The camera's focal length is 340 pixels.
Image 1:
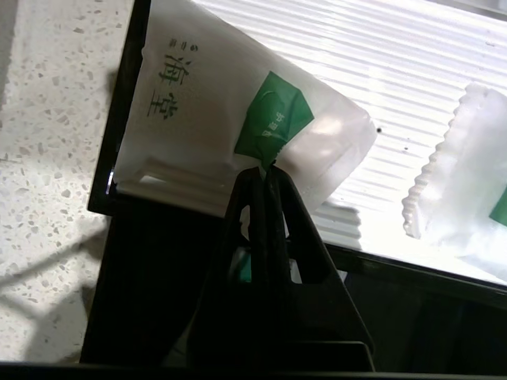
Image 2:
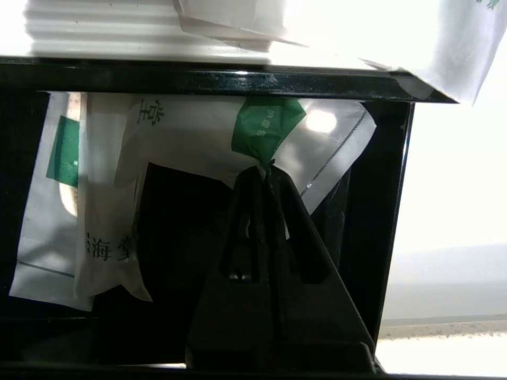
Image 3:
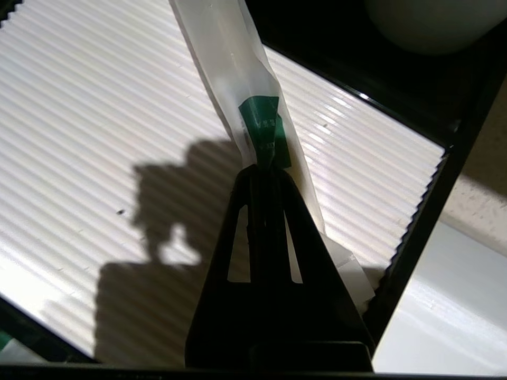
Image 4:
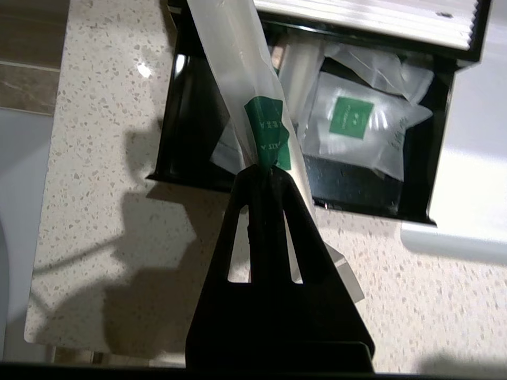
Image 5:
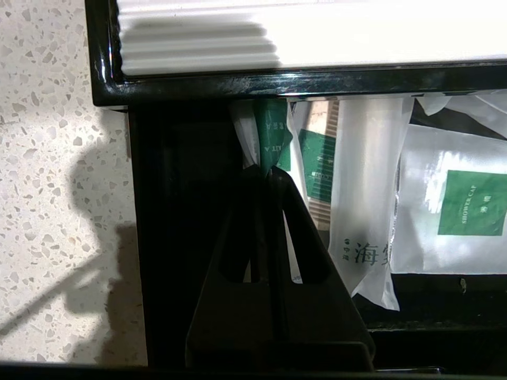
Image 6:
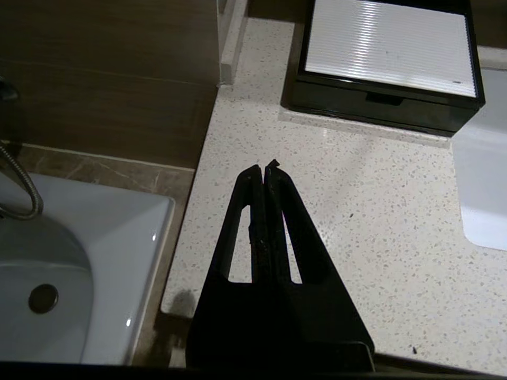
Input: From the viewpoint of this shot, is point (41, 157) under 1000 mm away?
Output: Yes
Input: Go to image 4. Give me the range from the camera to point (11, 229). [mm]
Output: 500
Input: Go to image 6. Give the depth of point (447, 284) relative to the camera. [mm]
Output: 372
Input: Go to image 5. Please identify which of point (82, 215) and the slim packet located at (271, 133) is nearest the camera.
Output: slim packet located at (271, 133)
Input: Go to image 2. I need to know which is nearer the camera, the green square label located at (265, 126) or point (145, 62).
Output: point (145, 62)
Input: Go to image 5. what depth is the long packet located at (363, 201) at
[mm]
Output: 147
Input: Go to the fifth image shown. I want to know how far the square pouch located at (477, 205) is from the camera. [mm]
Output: 157
